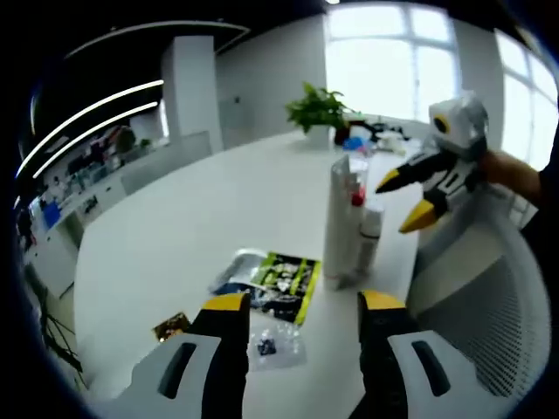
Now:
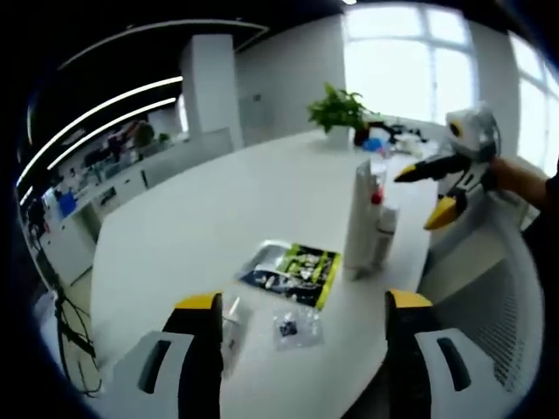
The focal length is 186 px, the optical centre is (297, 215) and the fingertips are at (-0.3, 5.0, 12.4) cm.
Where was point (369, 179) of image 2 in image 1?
[347, 177]
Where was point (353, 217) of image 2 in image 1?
[331, 219]
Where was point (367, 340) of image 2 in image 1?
[352, 358]
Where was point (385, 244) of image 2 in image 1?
[370, 250]
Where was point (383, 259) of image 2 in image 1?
[368, 265]
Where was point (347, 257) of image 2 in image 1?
[327, 264]
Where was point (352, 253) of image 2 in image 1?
[332, 259]
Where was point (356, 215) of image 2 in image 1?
[334, 216]
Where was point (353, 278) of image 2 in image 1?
[335, 287]
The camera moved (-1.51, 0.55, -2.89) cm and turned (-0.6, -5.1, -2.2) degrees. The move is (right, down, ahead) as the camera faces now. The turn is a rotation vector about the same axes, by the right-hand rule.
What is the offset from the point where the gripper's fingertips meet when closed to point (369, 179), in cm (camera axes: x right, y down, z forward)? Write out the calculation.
In image 1: (347, 177)
Lens distortion: small
Without the rotation = (347, 177) rotated by (0.6, 5.1, 2.2) degrees = (367, 176)
Shift in y = 176 - 179 = -3 px, too small to triangulate
Estimated depth: about 20.4 cm
Right of the camera: about 8.4 cm
Down from the camera: about -4.2 cm
From the fingertips = (right, down, depth) - fingertips = (8.4, -4.2, 20.4) - (-0.3, 5.0, 12.4) = (8.7, -9.2, 8.0) cm
If I closed now, would that point be between the fingertips? no
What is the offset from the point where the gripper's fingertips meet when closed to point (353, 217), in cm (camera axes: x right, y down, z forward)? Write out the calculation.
In image 1: (331, 219)
Lens distortion: small
Without the rotation = (331, 219) rotated by (0.6, 5.1, 2.2) degrees = (348, 219)
Shift in x = 348 - 353 = -5 px, too small to triangulate
Estimated depth: about 21.0 cm
Right of the camera: about 6.5 cm
Down from the camera: about 0.3 cm
From the fingertips = (right, down, depth) - fingertips = (6.5, 0.3, 21.0) - (-0.3, 5.0, 12.4) = (6.8, -4.7, 8.6) cm
If I closed now, would that point be between the fingertips? no
